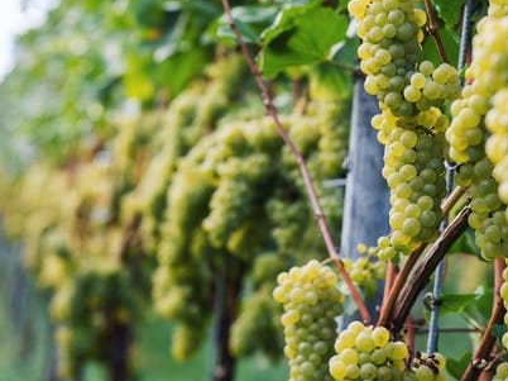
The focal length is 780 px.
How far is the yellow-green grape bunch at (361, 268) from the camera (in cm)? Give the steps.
Endpoints: (356, 248), (377, 290)
Physical span ≈ 6.8 cm
Apparent span = √((377 − 356)² + (290 − 248)²) = 47 px
Depth = focal length × physical span ÷ apparent span = 780 × 6.8 ÷ 47 = 112.9 cm
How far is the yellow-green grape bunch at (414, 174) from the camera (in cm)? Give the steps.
Endpoints: (386, 110), (390, 257)
Physical span ≈ 14.8 cm
Apparent span = √((390 − 386)² + (257 − 110)²) = 147 px
Depth = focal length × physical span ÷ apparent span = 780 × 14.8 ÷ 147 = 78.5 cm
